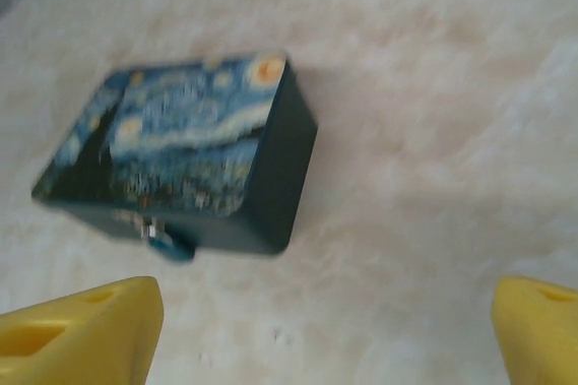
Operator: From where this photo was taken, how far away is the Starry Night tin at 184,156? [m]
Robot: 0.255 meters
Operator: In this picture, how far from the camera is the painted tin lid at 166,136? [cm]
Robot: 27.1 centimeters
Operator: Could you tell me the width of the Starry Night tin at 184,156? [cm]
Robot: 19.5 centimeters
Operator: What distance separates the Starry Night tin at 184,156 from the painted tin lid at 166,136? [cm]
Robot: 2.8 centimeters
